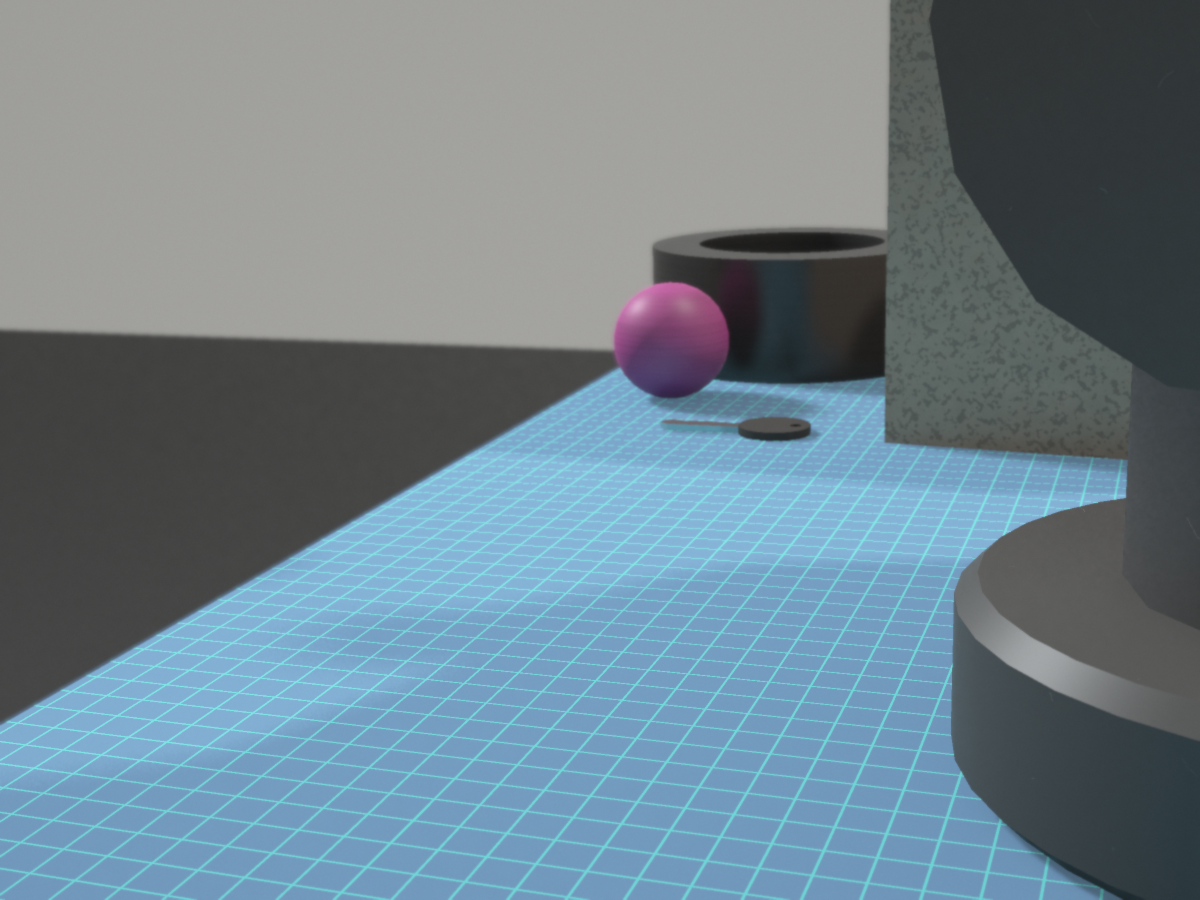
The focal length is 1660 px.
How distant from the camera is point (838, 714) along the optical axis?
32.4 cm

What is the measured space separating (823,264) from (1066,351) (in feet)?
0.451

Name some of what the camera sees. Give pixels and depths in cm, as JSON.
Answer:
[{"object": "key", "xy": [749, 428], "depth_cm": 55.4}]

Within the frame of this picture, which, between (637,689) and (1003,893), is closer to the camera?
(1003,893)

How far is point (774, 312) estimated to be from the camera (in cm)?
63.4

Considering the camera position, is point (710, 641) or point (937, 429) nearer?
point (710, 641)

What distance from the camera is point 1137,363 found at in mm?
241

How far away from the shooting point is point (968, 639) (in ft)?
0.916

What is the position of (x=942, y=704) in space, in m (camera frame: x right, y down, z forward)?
(0.067, 0.050, 0.327)

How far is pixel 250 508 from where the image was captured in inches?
146.04

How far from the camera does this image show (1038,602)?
279mm

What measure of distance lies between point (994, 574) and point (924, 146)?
251 millimetres

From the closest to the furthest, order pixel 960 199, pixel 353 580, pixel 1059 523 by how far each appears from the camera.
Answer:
pixel 1059 523 < pixel 353 580 < pixel 960 199

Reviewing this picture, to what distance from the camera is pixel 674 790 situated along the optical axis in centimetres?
29.3

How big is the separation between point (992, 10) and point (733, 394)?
14.96 inches

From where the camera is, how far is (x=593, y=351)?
5.515m

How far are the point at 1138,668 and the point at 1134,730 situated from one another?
0.040ft

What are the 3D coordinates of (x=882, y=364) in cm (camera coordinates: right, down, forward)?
(11.0, -3.3, 64.6)
